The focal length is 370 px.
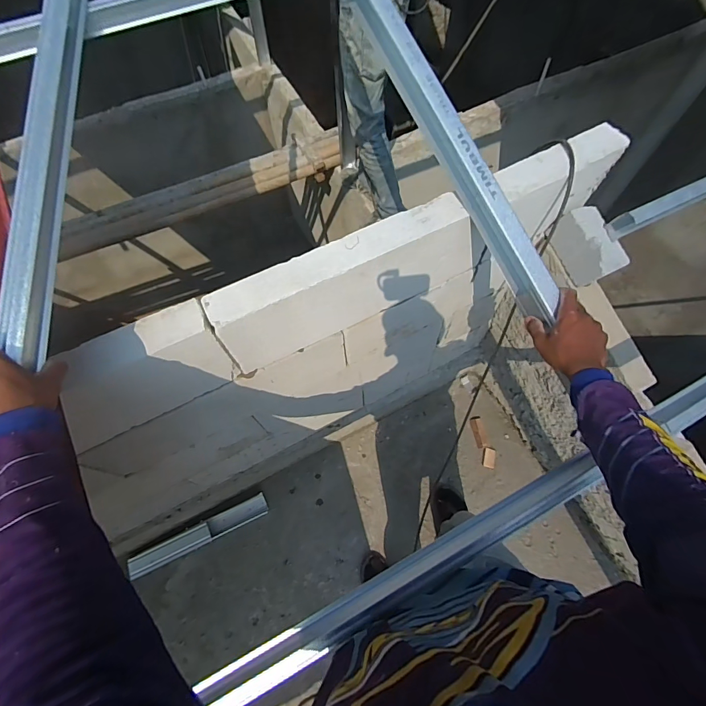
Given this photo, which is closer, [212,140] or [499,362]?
[499,362]

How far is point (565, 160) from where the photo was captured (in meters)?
0.748

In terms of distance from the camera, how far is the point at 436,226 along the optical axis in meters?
0.687

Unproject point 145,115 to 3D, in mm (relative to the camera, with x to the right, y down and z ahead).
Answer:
(-1191, -1364, 2113)

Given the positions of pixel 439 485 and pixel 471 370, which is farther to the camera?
pixel 471 370

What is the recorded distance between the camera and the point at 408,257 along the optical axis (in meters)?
0.713

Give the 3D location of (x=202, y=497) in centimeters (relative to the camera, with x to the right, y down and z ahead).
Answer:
(-50.0, 48.1, 122.7)

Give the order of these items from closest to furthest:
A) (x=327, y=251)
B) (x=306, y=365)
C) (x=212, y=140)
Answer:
(x=327, y=251) < (x=306, y=365) < (x=212, y=140)

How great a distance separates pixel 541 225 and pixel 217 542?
4.705 ft

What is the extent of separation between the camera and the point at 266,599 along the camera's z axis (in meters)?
1.270

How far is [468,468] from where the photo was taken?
143.7 cm

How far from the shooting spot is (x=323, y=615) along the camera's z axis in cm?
48.8

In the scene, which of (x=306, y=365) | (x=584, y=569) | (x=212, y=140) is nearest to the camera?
(x=306, y=365)

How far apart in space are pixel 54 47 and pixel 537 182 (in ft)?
2.710

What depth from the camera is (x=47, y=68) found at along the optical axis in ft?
1.652

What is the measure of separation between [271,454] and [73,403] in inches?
26.97

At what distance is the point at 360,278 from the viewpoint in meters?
0.695

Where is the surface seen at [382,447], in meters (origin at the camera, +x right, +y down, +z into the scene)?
(0.120, 0.379, 1.482)

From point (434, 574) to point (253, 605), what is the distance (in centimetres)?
105.6

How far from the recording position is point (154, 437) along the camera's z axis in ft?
2.618

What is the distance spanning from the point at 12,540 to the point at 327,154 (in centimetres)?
210.7

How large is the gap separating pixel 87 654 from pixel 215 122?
9.058 feet

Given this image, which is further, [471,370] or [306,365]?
[471,370]
